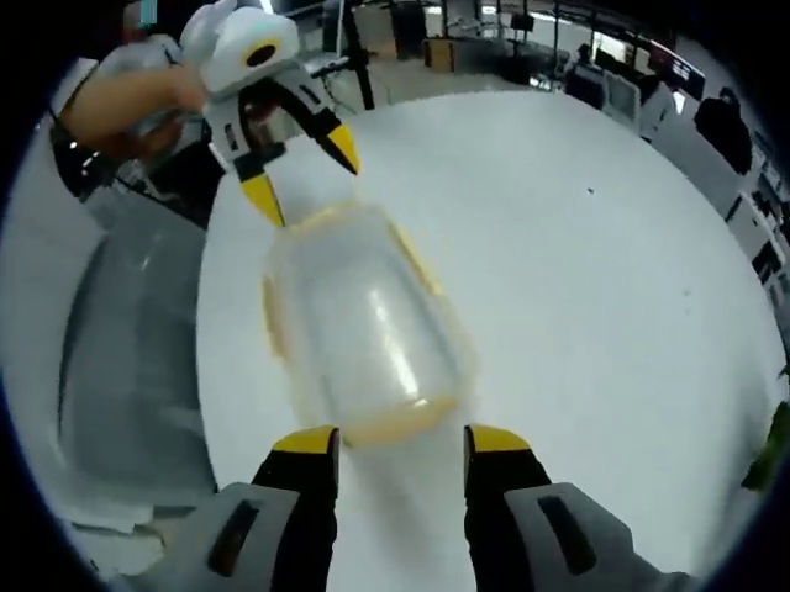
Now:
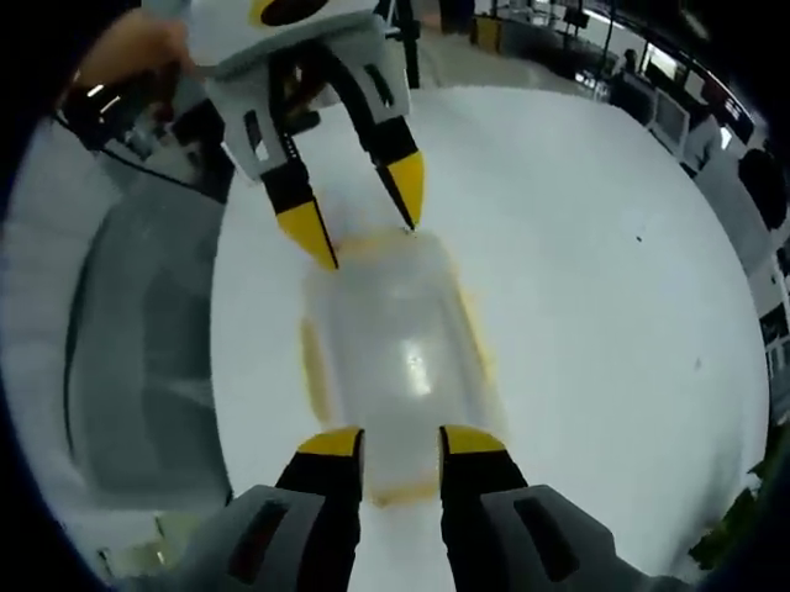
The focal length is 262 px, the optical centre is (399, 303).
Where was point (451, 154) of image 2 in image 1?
[404, 156]
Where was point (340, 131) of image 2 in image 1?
[308, 158]
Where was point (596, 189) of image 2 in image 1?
[547, 160]
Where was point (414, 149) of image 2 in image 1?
[343, 127]
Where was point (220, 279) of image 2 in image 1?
[205, 291]
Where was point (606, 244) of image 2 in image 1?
[563, 202]
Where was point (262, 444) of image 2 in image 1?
[244, 435]
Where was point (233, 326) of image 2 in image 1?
[218, 328]
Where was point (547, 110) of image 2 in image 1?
[495, 106]
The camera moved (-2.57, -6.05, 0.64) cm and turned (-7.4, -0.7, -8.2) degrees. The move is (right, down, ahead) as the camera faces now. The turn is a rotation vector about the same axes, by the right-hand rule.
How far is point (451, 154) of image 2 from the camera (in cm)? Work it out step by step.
Match in image 1: (404, 156)
Lens distortion: too large to triangulate
Estimated depth ~ 32.9 cm
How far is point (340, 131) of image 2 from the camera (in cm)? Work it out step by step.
Match in image 1: (308, 158)
Lens distortion: too large to triangulate
Estimated depth ~ 38.3 cm
